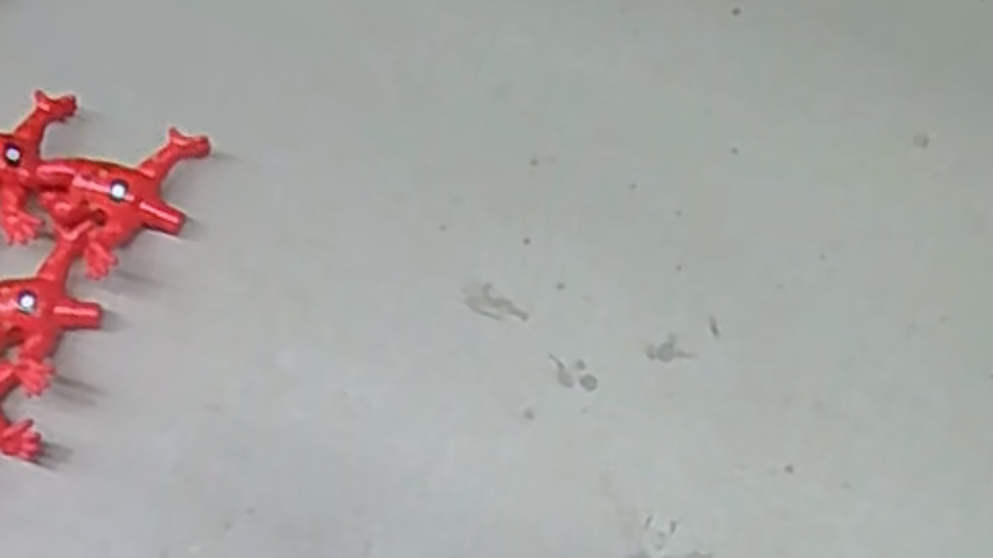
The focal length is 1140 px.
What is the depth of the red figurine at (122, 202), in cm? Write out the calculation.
Edges: (34, 189), (212, 147)
Real size ≈ 5.1 cm
Size in the image = √((212 − 34)² + (189 − 147)²) = 183 px
Depth = focal length × real size / size in the image = 1140 × 5.1 / 183 = 31.8 cm
